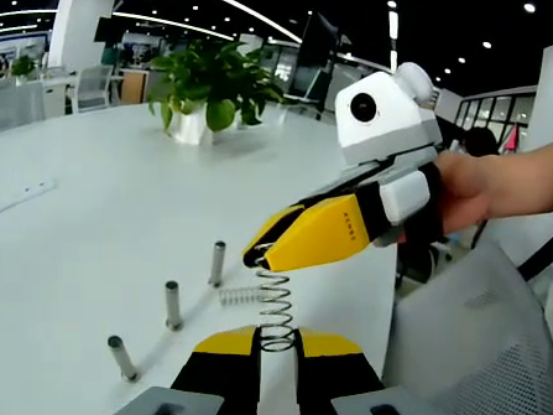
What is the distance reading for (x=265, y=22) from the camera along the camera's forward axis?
5.067 metres

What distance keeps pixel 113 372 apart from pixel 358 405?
8.22 inches

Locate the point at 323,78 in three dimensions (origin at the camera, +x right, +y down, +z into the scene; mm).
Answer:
(370, -1006, 1849)

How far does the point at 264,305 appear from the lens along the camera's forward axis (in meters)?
0.276

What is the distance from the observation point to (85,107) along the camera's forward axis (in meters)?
2.255

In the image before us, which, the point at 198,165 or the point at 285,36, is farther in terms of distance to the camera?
the point at 285,36

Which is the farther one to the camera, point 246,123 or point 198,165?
point 246,123

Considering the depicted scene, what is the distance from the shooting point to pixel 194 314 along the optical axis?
0.788 feet

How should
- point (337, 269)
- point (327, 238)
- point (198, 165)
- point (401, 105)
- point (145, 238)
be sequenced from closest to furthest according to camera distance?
point (327, 238)
point (401, 105)
point (145, 238)
point (337, 269)
point (198, 165)

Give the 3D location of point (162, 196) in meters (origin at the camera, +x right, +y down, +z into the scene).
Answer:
(-0.194, -0.020, 0.417)

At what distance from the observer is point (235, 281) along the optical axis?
297 millimetres

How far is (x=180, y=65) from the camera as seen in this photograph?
23.05 inches

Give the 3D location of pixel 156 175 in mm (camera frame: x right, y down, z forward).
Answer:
(-238, -65, 479)

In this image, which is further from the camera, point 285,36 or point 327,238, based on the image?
point 285,36

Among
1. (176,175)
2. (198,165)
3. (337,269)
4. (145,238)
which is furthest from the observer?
(198,165)

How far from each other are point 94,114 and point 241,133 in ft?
1.993

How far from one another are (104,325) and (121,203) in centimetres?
22.9

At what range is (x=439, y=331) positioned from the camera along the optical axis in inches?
8.88

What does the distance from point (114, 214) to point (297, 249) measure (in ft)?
1.120

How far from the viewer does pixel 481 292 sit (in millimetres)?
206

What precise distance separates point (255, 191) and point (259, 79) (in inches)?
12.70

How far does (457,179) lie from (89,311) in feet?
1.147

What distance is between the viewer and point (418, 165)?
5.47 inches
